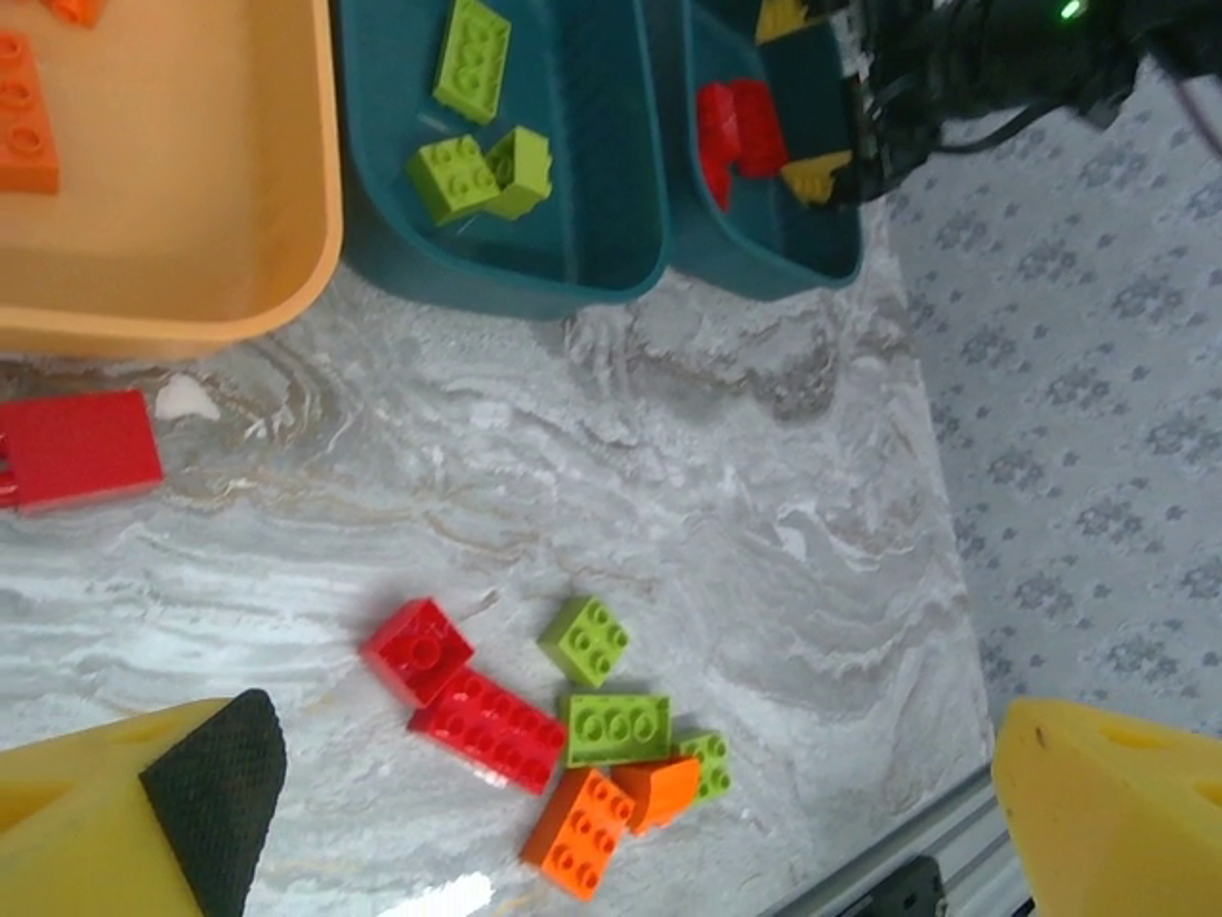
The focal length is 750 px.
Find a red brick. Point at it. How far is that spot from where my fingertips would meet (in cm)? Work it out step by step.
Where the fingertips would meet: pixel (630, 741), depth: about 9.3 cm
Red brick: pixel (77, 449), depth: about 23.1 cm
Forward = object depth - fingertip depth = 23.1 - 9.3 = 13.8 cm
Right of the fingertips: about -17.1 cm
Down from the fingertips: about -3.8 cm
Distance = sqrt(forward^2 + right^2 + down^2) = sqrt(13.8^2 + (-17.1)^2 + (-3.8)^2) = 22.3 cm
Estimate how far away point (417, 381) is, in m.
0.347
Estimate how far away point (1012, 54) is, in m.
0.349
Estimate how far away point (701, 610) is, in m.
0.434
